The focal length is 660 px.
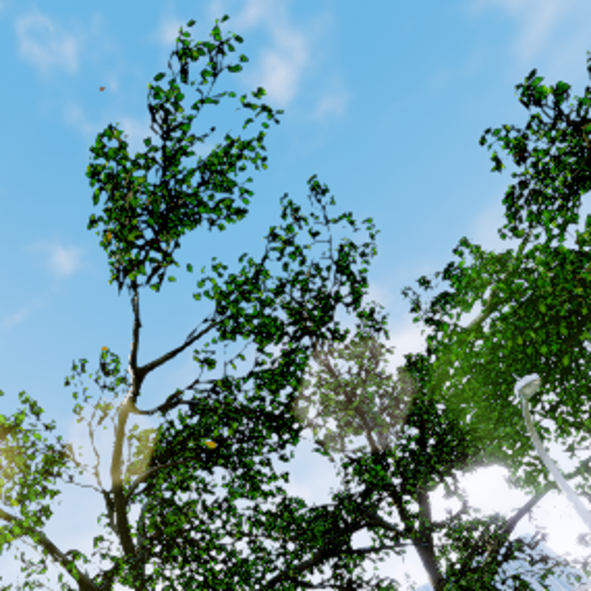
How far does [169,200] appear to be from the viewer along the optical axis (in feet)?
34.1

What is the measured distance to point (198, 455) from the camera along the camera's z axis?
50.3 ft

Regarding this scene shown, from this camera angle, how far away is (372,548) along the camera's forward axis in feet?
46.7

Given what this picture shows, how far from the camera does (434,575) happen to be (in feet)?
57.6

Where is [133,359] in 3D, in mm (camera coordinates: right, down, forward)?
(-3076, 1247, 12192)

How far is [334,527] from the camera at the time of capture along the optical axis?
1994 centimetres

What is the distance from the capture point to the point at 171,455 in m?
16.5

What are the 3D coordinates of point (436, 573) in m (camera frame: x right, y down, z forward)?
(3.81, 7.64, 17.59)

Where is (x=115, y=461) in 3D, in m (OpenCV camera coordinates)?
(-3.86, 3.53, 13.35)

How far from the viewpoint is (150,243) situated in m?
10.9

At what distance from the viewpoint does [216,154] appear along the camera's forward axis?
10.9 m

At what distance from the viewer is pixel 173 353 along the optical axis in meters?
12.0
